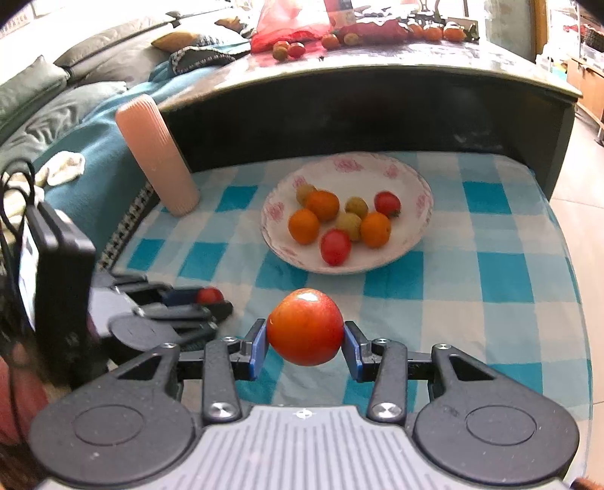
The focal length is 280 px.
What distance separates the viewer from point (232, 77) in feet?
1.23

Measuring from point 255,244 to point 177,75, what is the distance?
2.118 feet

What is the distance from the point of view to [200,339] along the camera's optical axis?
0.587ft

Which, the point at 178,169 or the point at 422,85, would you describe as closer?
the point at 422,85

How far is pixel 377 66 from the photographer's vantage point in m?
0.26

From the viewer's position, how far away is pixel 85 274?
4.17 inches

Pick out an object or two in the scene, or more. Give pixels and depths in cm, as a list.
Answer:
- shelf (353,58): 29.4 cm
- large orange-red tomato (305,327): 12.4 cm

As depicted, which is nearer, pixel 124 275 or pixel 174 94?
pixel 124 275

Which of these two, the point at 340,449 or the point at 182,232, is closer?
the point at 340,449

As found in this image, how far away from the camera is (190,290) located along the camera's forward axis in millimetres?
261

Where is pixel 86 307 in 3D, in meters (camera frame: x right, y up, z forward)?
(-0.110, -0.023, 0.110)

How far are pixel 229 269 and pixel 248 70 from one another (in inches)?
13.19

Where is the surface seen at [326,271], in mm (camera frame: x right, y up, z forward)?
(19, -8, 236)

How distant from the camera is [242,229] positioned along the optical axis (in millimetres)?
346

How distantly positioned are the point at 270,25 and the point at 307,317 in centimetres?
80.0

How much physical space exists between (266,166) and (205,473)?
1.404 ft

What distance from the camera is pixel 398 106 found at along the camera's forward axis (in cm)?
29.7

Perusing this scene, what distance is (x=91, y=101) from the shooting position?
620mm
